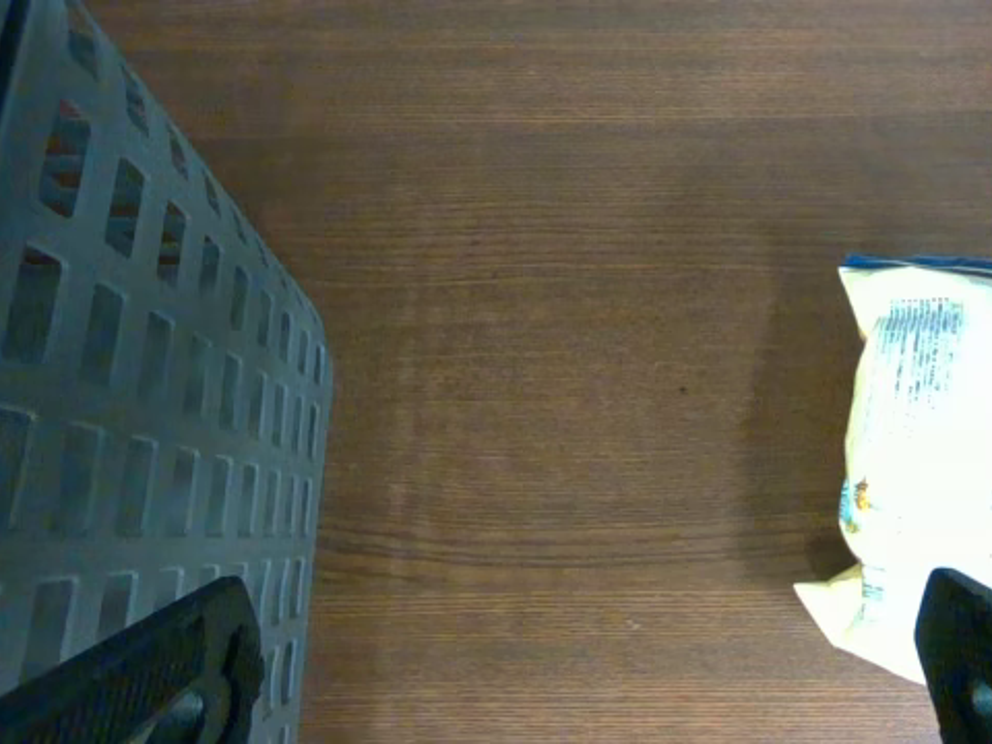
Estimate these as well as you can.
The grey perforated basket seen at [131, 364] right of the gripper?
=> no
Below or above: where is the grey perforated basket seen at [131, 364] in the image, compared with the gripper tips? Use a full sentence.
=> The grey perforated basket seen at [131, 364] appears above the gripper tips in the image.
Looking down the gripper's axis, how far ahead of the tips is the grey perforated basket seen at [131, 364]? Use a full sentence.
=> Measured along the approach axis, the fingertips are short of the grey perforated basket seen at [131, 364] by 9.4 cm.
